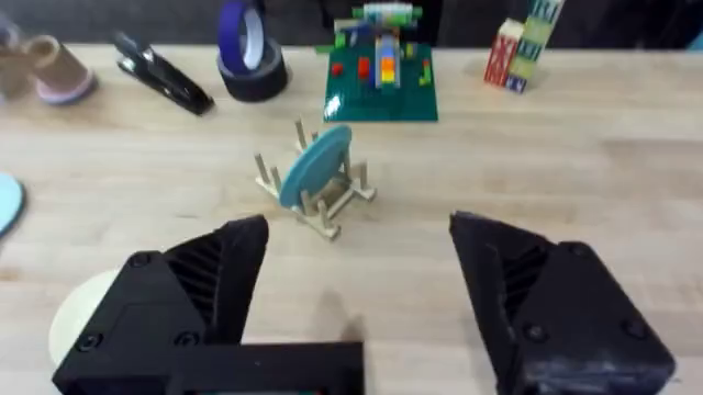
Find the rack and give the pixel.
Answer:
(324,203)

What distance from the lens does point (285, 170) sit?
0.522 metres

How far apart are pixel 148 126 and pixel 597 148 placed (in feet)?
2.007

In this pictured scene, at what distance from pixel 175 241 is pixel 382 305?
0.254 metres

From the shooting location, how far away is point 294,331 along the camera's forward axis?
0.416 m

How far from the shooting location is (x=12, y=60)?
1.760 feet

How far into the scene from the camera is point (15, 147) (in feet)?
1.826

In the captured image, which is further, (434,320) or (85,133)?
(85,133)

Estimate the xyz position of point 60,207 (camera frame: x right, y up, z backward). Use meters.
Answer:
(-0.370, -0.021, -0.503)

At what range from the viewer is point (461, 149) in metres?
0.530

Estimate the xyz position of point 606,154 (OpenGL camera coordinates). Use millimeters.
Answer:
(325, 49, -520)

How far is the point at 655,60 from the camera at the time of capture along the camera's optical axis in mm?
610

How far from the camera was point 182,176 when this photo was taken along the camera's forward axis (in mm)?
523

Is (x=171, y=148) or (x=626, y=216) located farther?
(x=171, y=148)

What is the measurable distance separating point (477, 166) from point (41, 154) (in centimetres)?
58.8

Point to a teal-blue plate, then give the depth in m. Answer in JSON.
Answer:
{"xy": [315, 165], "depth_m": 0.408}

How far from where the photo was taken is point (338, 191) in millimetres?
500

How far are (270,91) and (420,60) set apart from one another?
9.08 inches
